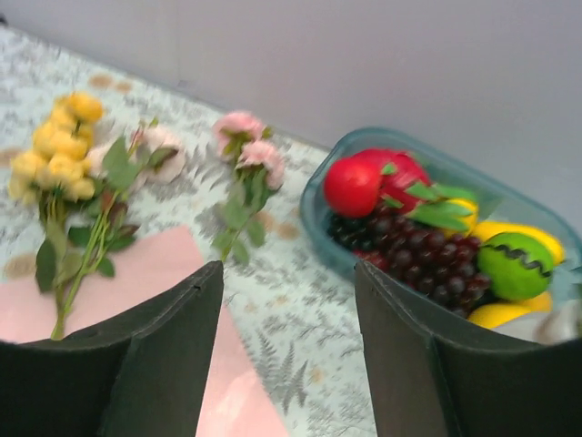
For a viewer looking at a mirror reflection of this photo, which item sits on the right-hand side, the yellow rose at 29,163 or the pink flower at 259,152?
The yellow rose
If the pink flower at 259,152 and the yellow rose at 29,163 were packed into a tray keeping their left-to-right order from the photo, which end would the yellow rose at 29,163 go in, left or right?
Left
